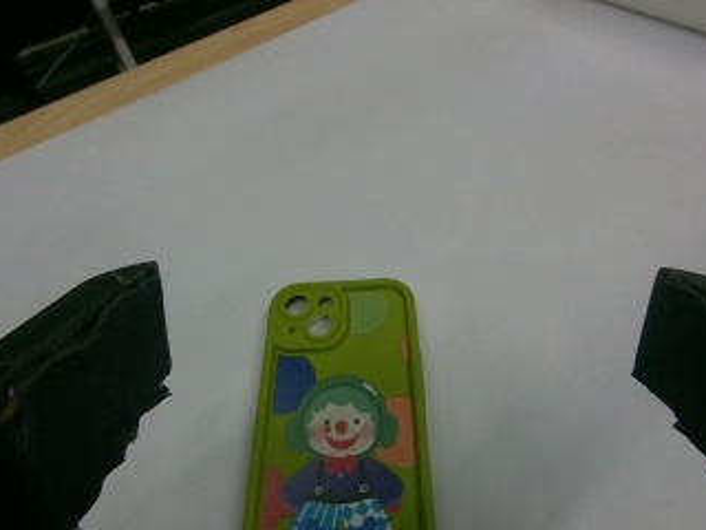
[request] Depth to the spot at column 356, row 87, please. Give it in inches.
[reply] 15.3 in.
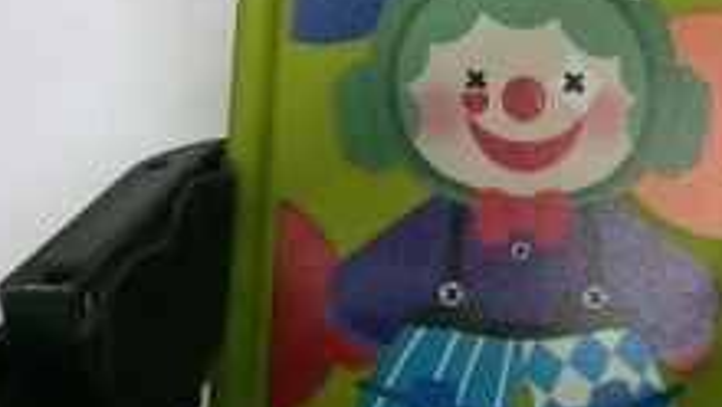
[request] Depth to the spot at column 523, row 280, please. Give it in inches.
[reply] 3.2 in.
